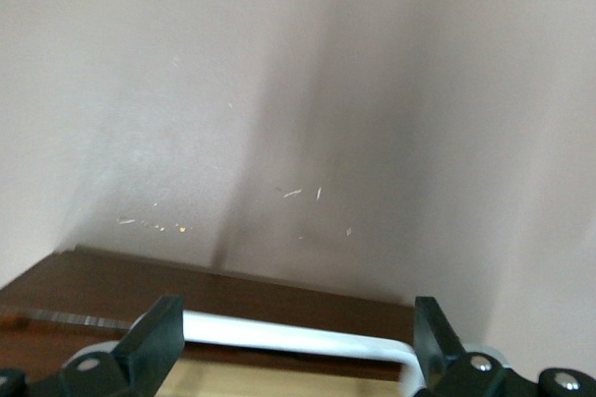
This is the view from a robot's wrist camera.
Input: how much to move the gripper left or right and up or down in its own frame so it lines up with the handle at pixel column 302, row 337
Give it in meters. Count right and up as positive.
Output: [-0.002, -0.038]
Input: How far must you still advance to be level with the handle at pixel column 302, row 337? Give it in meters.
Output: 0.043
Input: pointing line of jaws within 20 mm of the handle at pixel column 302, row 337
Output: nope
